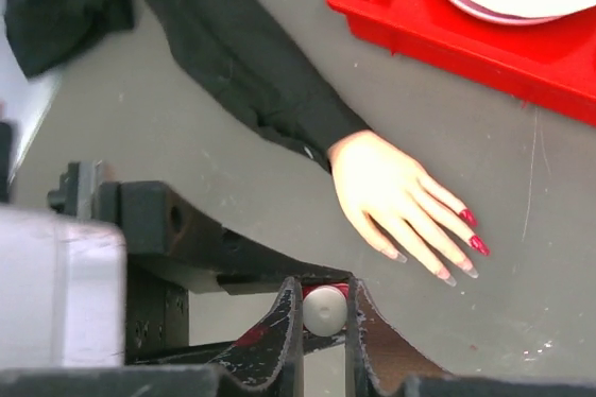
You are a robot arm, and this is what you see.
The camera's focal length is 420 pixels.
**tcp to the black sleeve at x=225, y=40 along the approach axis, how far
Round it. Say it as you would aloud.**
Thirty-six centimetres

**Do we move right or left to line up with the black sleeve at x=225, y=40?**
Left

